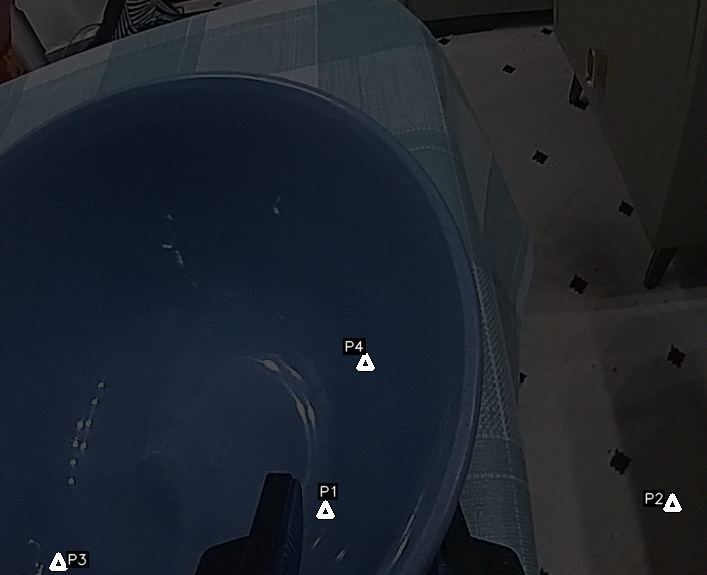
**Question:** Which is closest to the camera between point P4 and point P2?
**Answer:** Point P4.

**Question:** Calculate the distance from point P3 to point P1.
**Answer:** ~8.0cm.

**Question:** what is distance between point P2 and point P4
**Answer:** ~55.0cm.

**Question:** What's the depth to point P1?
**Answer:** ~15.4cm.

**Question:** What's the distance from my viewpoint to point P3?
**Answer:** ~15.0cm.

